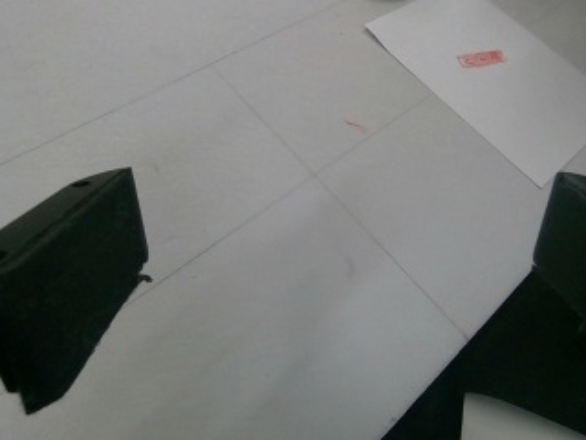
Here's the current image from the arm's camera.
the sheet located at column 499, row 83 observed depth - 24.8 centimetres
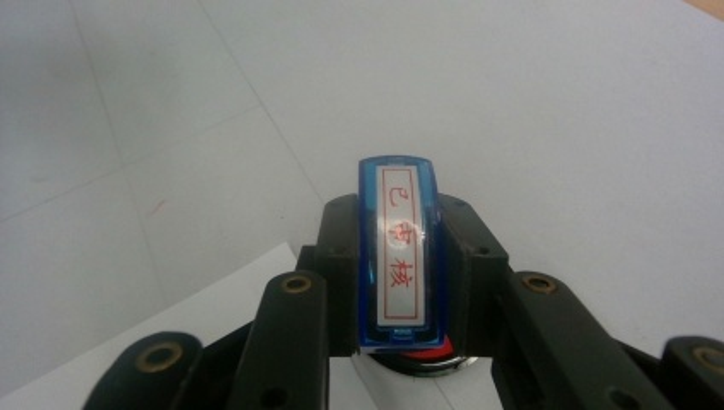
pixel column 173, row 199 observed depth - 21.1 centimetres
